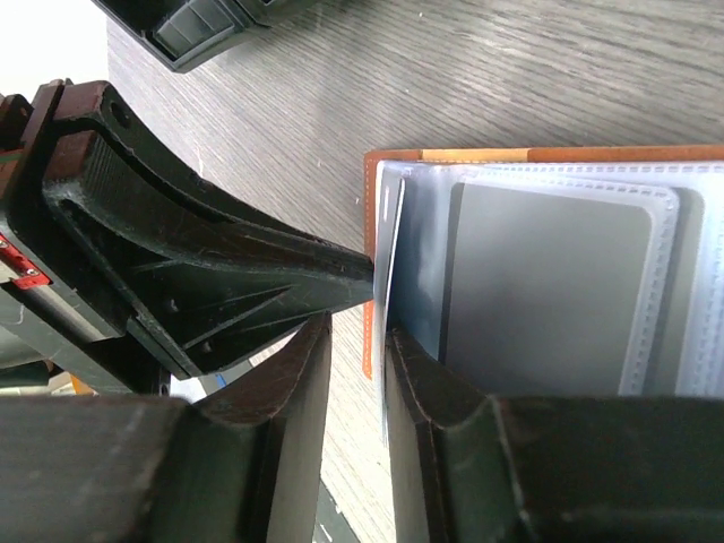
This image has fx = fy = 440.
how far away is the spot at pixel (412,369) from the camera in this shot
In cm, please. 9.6 cm
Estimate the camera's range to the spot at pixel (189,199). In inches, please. 5.6 in
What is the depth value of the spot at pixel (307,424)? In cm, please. 9.5 cm
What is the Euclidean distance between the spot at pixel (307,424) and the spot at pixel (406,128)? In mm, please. 120 mm
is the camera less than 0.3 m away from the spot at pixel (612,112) yes
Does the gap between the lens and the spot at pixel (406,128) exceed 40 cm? no
